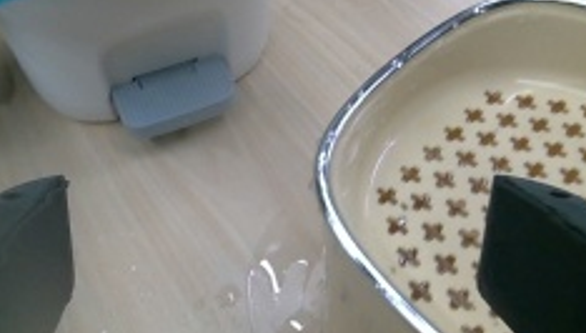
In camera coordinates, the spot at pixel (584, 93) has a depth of 22 cm.
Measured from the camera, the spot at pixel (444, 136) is 20 cm away.
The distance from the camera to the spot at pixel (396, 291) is 14 cm.
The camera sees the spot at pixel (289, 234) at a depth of 29 cm.
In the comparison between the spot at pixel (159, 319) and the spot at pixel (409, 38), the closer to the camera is the spot at pixel (159, 319).
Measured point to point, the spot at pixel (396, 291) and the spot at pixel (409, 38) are 28 cm apart.
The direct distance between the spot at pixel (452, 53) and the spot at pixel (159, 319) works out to 18 cm.
